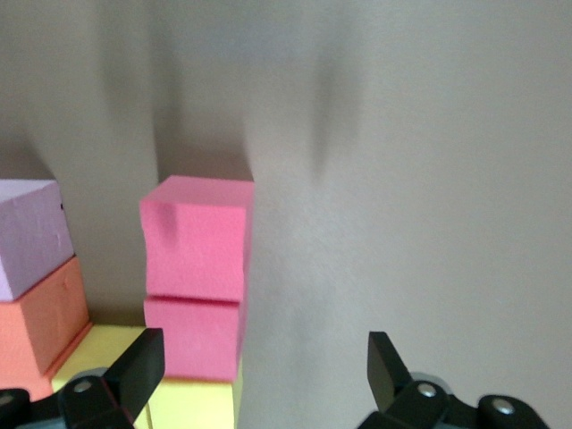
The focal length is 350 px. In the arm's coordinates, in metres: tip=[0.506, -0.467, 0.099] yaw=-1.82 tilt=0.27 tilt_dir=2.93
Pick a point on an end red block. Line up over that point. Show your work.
End red block: at (198, 237)
Spot straight below the gripper: (273, 251)
Gap right in the picture ≈ -0.037 m
Gap up in the picture ≈ 0.041 m
Picture right, in the arm's axes = (cos(yaw), sin(yaw)) = (cos(-1.82), sin(-1.82)) = (-0.247, -0.969)
Picture up, in the arm's axes = (-sin(yaw), cos(yaw)) = (0.969, -0.247)
Move = gap right × picture right + gap up × picture up = -0.037 × (-0.247, -0.969) + 0.041 × (0.969, -0.247) = (0.049, 0.026) m
New position = tip + move = (0.506, -0.467) + (0.049, 0.026) = (0.555, -0.441) m
Distance to move = √(0.049² + 0.026²) = 0.055 m
Already lined up (within 0.02 m)? 0.055 ≥ 0.02, so no
